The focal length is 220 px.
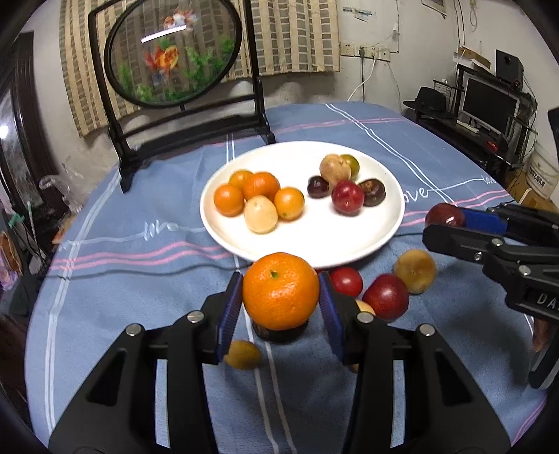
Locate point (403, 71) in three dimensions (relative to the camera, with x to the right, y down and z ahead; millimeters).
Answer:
(773, -932, 923)

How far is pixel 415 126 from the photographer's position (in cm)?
46.5

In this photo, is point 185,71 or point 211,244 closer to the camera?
point 211,244

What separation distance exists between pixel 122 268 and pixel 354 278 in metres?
0.271

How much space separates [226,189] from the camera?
24.9 cm

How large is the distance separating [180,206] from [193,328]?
26.8cm

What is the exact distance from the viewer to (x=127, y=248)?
245 millimetres

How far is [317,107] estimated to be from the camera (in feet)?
1.856

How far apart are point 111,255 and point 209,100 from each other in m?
0.958

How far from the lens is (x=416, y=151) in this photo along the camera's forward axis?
14.01 inches

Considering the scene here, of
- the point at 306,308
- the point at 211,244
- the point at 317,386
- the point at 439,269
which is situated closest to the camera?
the point at 306,308

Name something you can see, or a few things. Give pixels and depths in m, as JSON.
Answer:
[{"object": "white plate", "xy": [314, 240], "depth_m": 0.229}, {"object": "yellow-brown fruit", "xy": [415, 271], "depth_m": 0.164}, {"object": "small red fruit", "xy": [345, 281], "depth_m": 0.171}, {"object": "yellow fruit", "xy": [242, 354], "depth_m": 0.139}, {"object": "black-framed round goldfish screen", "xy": [174, 52], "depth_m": 0.292}, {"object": "red plum", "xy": [386, 297], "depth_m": 0.147}]

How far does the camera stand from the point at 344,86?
0.980 m

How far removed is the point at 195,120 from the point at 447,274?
1162 millimetres

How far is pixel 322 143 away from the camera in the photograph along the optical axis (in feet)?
1.115

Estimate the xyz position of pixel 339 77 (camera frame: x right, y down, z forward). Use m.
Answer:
(0.325, -0.779, 0.941)

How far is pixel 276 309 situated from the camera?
0.098 m

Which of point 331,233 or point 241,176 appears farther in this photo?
point 241,176
